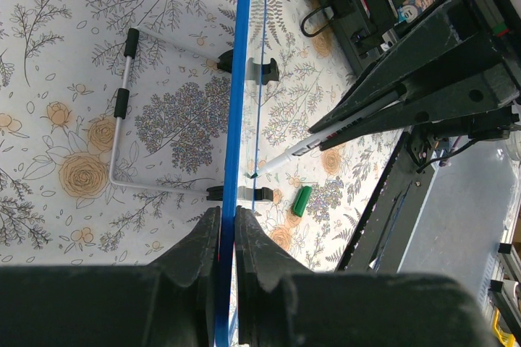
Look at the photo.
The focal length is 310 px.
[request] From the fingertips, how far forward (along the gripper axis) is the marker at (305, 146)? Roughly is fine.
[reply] Roughly 9 centimeters
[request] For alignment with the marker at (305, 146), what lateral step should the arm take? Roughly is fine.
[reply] 6 centimeters to the right
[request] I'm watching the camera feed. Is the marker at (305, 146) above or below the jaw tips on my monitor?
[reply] Above
